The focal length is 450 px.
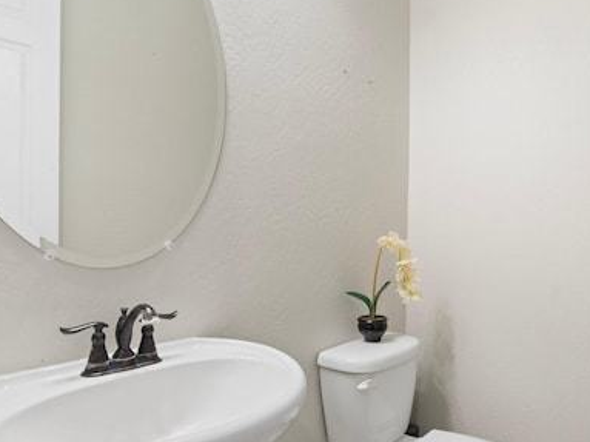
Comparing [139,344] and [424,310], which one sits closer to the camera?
[139,344]

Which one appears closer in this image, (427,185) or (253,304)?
(253,304)

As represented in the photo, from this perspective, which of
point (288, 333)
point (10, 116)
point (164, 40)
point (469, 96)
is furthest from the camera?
point (469, 96)

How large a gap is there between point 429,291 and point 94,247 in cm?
117

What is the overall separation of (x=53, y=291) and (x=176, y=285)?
25 cm

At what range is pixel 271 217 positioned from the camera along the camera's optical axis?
130 cm

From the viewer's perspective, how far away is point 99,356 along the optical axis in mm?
931

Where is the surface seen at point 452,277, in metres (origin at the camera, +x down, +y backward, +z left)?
(0.21, -1.60, -0.59)

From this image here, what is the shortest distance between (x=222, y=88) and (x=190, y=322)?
0.60m

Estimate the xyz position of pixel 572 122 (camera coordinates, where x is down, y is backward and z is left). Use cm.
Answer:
(-31, -130, -88)

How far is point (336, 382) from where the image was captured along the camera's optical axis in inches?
53.0

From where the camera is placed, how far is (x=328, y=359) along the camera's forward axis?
1.35m

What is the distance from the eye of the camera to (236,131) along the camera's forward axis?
4.05ft

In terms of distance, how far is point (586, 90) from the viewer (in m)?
1.28

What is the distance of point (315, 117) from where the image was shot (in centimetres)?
141

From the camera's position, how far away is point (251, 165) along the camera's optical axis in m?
1.26

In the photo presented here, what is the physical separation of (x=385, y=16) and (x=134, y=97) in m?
1.04

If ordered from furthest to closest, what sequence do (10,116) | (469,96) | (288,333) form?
(469,96)
(288,333)
(10,116)

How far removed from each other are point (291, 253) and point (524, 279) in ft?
2.58

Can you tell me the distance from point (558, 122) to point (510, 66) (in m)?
0.27

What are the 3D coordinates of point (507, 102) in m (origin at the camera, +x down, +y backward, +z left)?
(-0.41, -1.46, -0.74)

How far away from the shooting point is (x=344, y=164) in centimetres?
150

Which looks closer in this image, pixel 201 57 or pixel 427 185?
pixel 201 57
